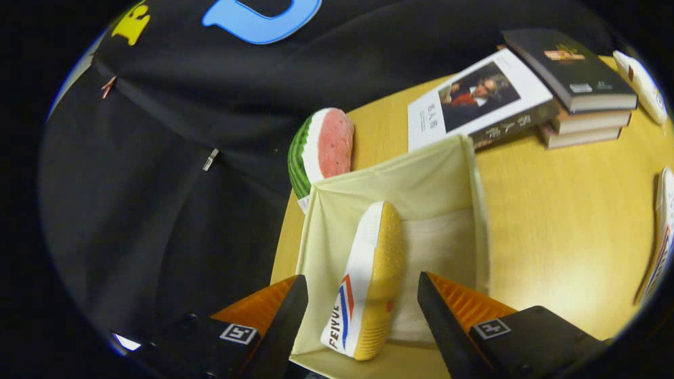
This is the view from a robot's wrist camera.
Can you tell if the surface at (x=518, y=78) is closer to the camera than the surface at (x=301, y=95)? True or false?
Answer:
True
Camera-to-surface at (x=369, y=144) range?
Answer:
Close to 54.2 cm.
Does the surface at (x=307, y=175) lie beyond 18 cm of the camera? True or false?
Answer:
True
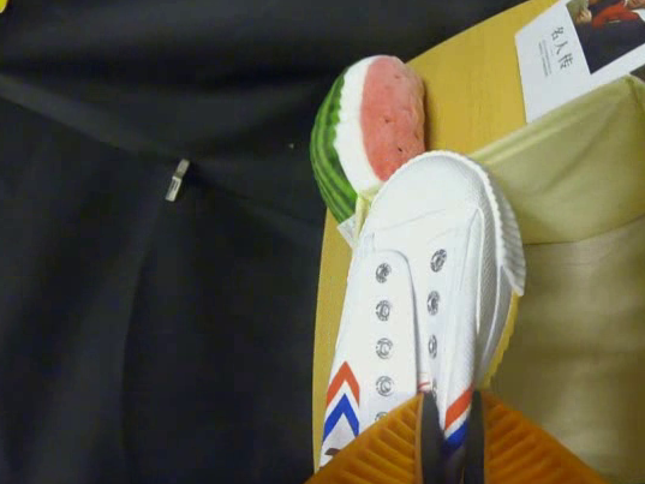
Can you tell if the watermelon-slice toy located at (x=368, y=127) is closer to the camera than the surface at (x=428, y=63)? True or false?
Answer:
True
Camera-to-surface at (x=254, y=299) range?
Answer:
Close to 98.6 cm.
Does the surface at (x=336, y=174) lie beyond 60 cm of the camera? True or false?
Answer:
False
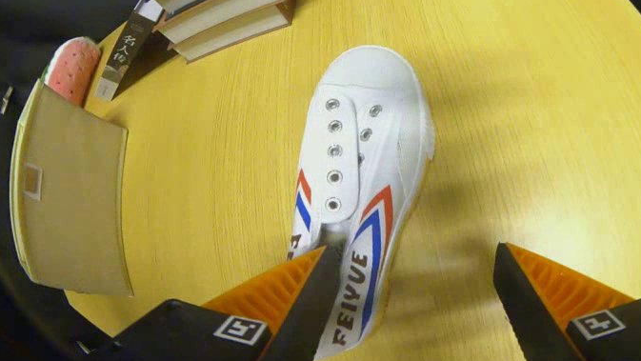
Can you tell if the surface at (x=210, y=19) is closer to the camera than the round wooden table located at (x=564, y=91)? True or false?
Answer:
False
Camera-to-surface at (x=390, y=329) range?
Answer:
Close to 21.2 cm.
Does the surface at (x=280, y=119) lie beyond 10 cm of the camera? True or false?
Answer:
True
